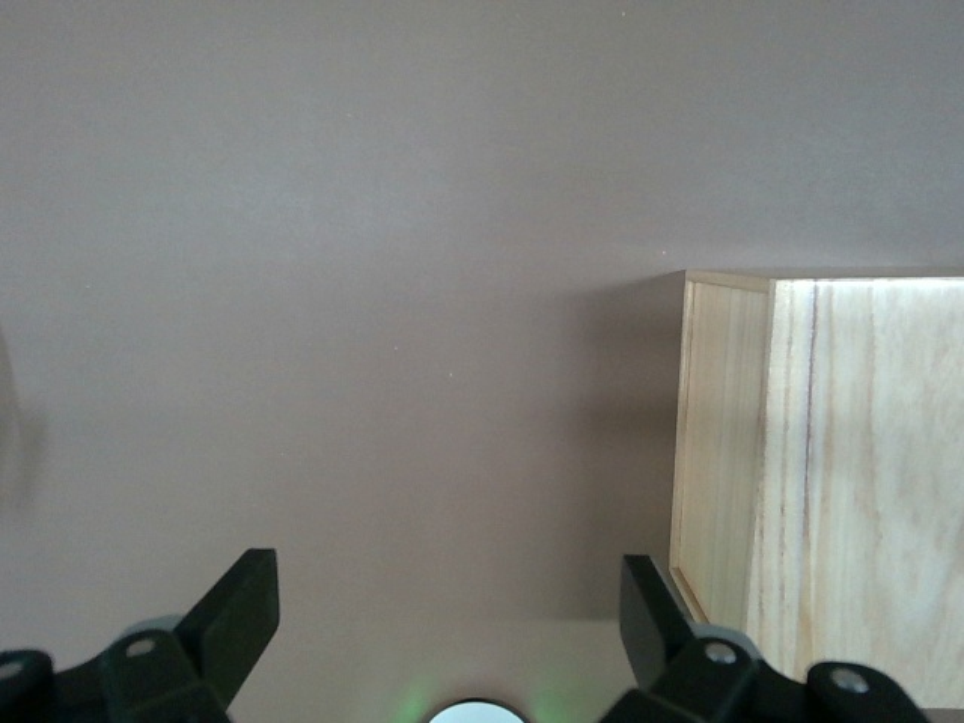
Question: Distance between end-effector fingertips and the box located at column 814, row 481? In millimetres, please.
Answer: Approximately 367 mm

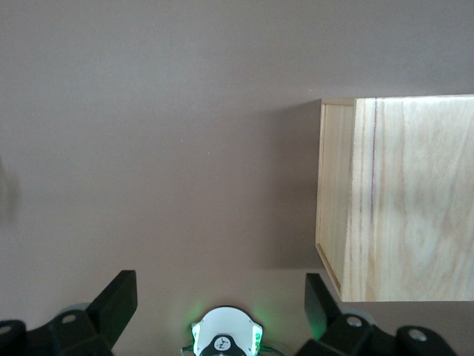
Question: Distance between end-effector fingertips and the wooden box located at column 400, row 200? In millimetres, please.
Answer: Approximately 386 mm

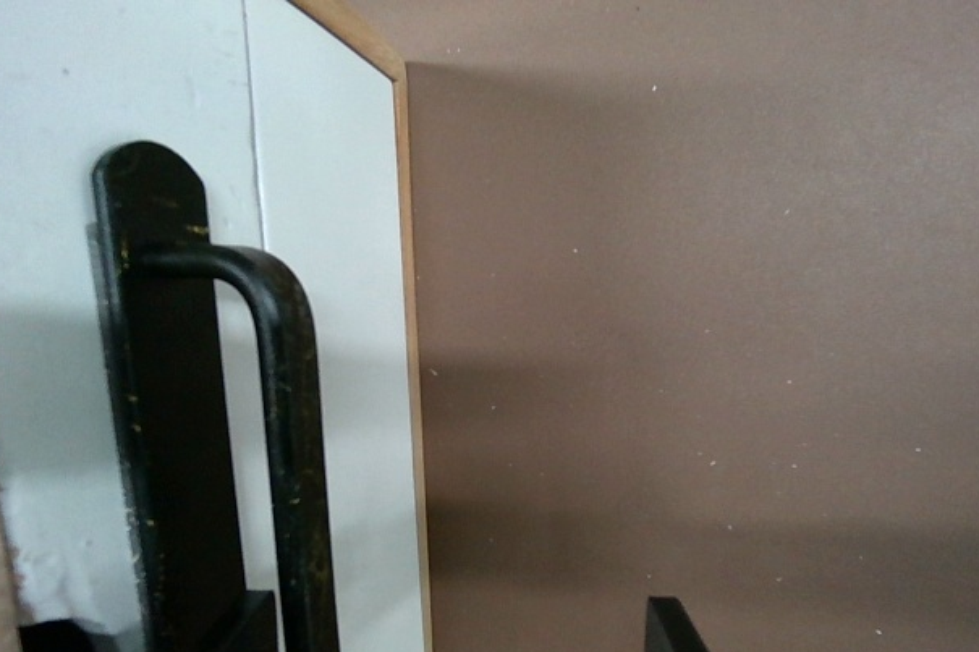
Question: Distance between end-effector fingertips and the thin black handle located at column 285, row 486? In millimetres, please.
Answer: Approximately 66 mm

